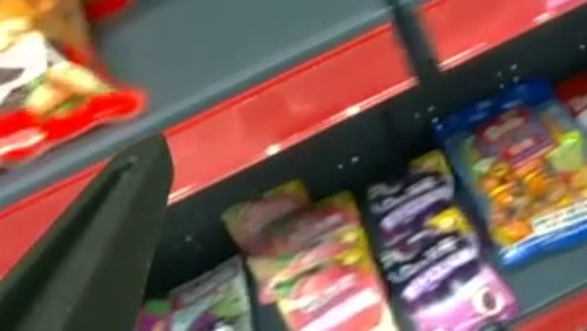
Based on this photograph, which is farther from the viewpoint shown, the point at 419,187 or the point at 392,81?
the point at 419,187

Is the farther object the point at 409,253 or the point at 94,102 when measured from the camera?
the point at 409,253

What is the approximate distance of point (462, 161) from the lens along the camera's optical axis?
0.775m

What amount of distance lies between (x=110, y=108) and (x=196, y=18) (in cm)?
10.0

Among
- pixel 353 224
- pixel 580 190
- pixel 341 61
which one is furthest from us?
pixel 353 224

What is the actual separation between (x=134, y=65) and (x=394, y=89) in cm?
18.1

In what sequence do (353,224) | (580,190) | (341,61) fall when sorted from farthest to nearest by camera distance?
(353,224) > (580,190) > (341,61)

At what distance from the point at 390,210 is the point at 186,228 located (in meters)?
0.269

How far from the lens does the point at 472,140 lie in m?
0.787

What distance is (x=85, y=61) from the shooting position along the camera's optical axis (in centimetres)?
41.7

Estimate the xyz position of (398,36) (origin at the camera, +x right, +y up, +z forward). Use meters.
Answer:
(0.062, 0.076, 0.379)

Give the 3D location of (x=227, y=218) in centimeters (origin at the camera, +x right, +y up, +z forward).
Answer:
(-8.3, -7.1, 86.5)

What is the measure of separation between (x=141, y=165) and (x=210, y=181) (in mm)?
280

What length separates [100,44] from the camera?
0.497 metres

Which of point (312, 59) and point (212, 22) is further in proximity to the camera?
point (212, 22)

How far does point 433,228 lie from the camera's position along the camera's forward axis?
75.5 cm

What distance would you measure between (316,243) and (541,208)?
273 millimetres

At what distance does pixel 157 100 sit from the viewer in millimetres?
410

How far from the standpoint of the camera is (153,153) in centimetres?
12.2

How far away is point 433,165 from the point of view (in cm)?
80.9

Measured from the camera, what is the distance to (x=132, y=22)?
0.502 m

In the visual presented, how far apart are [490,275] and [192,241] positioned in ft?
1.304

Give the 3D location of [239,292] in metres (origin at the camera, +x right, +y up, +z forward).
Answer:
(-0.065, -0.161, 0.818)
